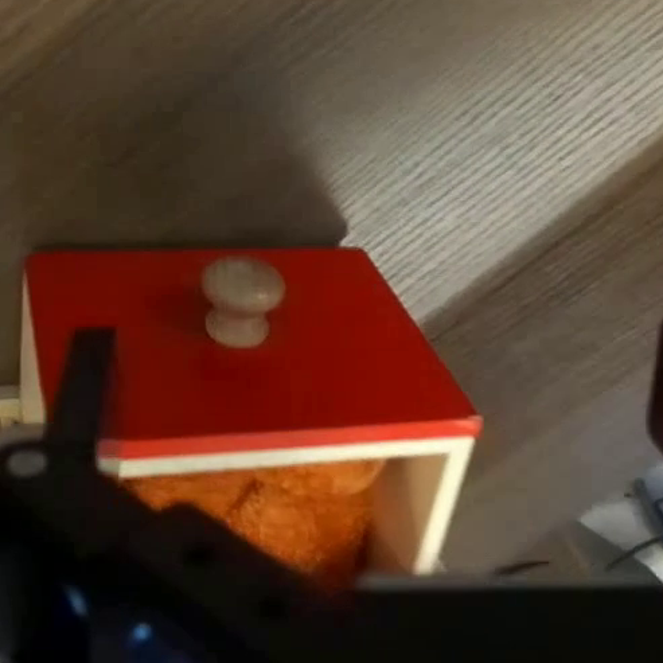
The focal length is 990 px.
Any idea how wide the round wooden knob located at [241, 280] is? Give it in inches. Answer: 0.8 inches
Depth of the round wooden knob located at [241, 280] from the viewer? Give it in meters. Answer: 0.282 meters
